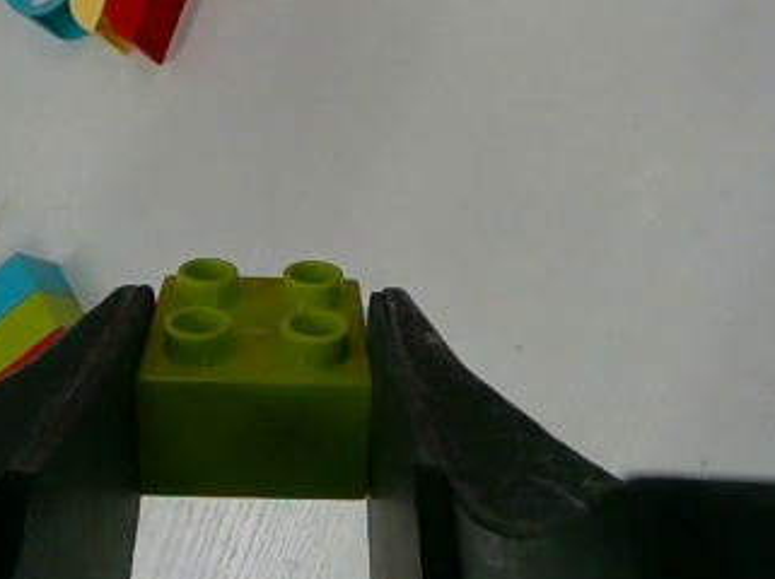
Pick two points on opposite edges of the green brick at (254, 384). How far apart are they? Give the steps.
Physical size ≈ 3.2 cm
Opposite edges: (252, 495), (257, 278)
Size in pixels = √((257 − 252)² + (495 − 278)²) = 217 px
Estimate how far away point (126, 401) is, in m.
0.120
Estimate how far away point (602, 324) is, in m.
0.344
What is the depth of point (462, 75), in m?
0.381
